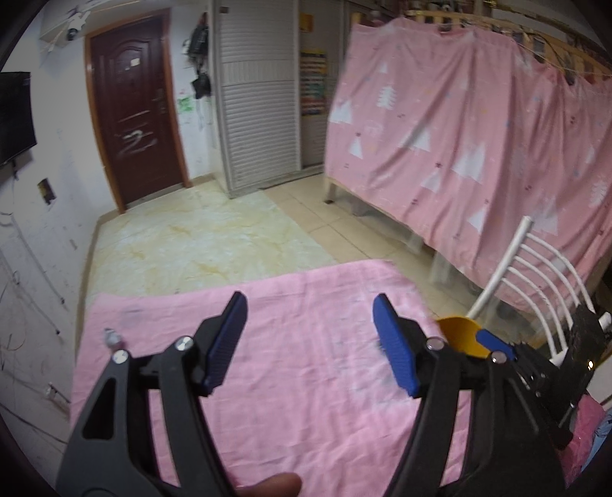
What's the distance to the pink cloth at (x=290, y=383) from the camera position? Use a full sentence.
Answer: The z-distance from the camera to the pink cloth at (x=290, y=383) is 0.25 m.
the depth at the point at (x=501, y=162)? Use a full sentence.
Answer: The camera is separated from the point at (x=501, y=162) by 0.81 m.
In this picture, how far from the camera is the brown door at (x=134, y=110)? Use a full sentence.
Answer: The depth of the brown door at (x=134, y=110) is 1.54 m.
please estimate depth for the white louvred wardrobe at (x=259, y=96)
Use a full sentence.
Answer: The z-distance from the camera to the white louvred wardrobe at (x=259, y=96) is 1.69 m.
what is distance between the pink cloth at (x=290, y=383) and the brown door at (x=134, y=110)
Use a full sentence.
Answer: The distance separating the pink cloth at (x=290, y=383) and the brown door at (x=134, y=110) is roughly 2.57 m.
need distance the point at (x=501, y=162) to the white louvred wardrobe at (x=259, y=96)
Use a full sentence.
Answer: As the crow flies, the point at (x=501, y=162) to the white louvred wardrobe at (x=259, y=96) is 1.82 m.
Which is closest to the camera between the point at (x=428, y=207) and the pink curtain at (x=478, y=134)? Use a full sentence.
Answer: Out of the point at (x=428, y=207) and the pink curtain at (x=478, y=134), closest to the camera is the pink curtain at (x=478, y=134).
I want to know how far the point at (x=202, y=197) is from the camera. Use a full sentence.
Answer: Looking through the camera, the point at (x=202, y=197) is about 2.14 m away.
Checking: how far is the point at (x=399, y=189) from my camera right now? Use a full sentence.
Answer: The picture puts the point at (x=399, y=189) at a depth of 1.37 m.
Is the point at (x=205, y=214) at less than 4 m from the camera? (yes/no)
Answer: Yes
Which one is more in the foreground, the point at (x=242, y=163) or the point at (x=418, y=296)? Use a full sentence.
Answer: Looking at the point at (x=242, y=163) and the point at (x=418, y=296), what sits nearer the lens is the point at (x=418, y=296).
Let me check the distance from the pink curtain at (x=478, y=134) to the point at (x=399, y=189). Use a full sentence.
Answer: The Euclidean distance from the pink curtain at (x=478, y=134) to the point at (x=399, y=189) measures 0.61 m.
